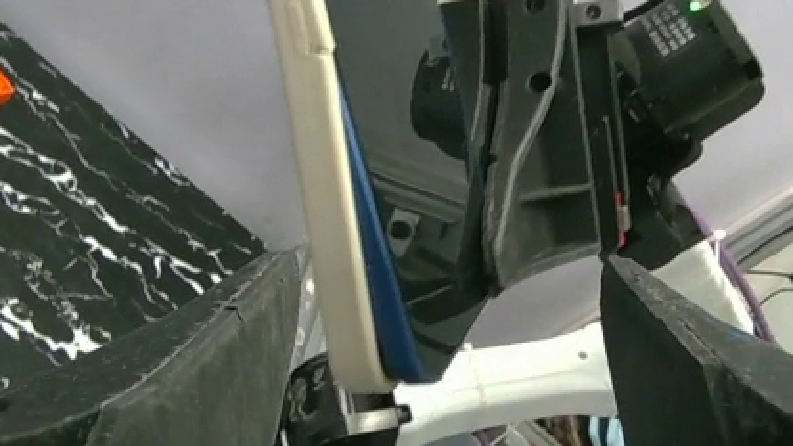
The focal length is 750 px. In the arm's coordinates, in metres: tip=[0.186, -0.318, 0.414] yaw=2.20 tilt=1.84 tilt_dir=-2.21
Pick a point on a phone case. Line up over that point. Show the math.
Phone case: at (295, 60)
Going straight down, the gripper lands: below the image
Offset right in the image ≈ -0.049 m
Offset up in the image ≈ 0.022 m
Image right, in the arm's axes = (cos(yaw), sin(yaw)) = (cos(2.20), sin(2.20)) = (-0.589, 0.808)
Image up, in the arm's axes = (-sin(yaw), cos(yaw)) = (-0.808, -0.589)
Move = offset right · image right + offset up · image up = -0.049 · (-0.589, 0.808) + 0.022 · (-0.808, -0.589) = (0.011, -0.053) m
Goal = tip + move = (0.186, -0.318) + (0.011, -0.053) = (0.197, -0.371) m
Length of the move = √(0.011² + (-0.053)²) = 0.054 m
Lined up before the move (within 0.02 m)? 0.054 ≥ 0.02, so no
